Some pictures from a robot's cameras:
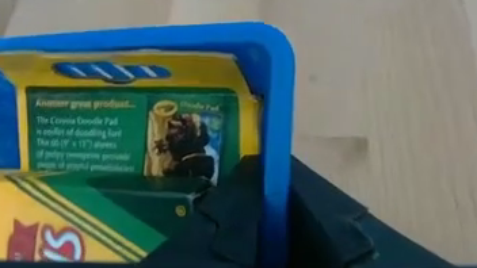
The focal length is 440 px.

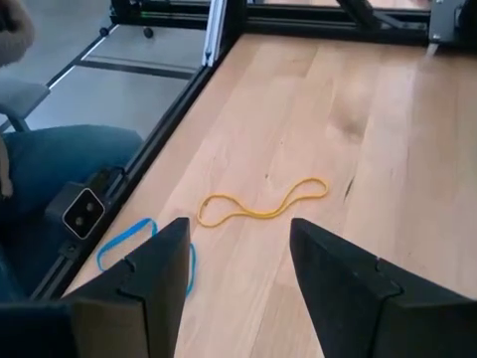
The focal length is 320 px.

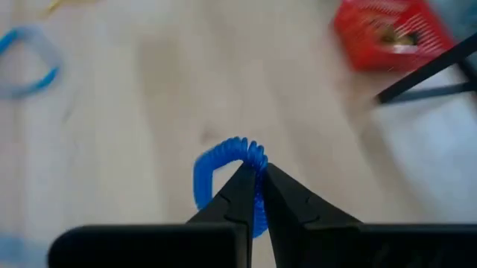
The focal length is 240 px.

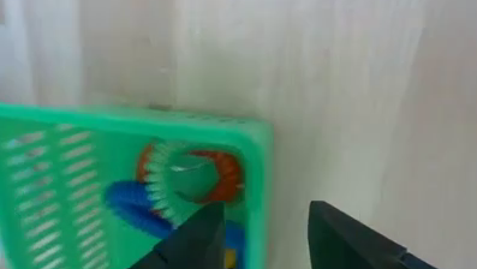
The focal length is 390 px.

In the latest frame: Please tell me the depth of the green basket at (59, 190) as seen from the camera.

Seen from the camera, the green basket at (59, 190) lies at a depth of 180 mm.

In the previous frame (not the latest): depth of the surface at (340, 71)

The surface at (340, 71) has a depth from the camera of 335 mm.

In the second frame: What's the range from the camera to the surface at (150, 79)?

Seen from the camera, the surface at (150, 79) lies at a depth of 1992 mm.

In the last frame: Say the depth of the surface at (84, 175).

The camera sees the surface at (84, 175) at a depth of 191 mm.

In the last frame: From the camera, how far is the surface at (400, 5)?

The photo places the surface at (400, 5) at a depth of 135 mm.

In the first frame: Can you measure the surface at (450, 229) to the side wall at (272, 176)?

The surface at (450, 229) and the side wall at (272, 176) are 108 mm apart.

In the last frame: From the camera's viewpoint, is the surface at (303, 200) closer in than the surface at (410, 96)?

no

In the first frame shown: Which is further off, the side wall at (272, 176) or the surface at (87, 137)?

Between the side wall at (272, 176) and the surface at (87, 137), the object deeper in the scene is the surface at (87, 137).

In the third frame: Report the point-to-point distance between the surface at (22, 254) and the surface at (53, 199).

Measured in 3D, the distance from the surface at (22, 254) to the surface at (53, 199) is 37 mm.

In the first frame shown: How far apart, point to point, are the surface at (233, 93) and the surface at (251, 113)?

The 3D distance between the surface at (233, 93) and the surface at (251, 113) comes to 7 mm.

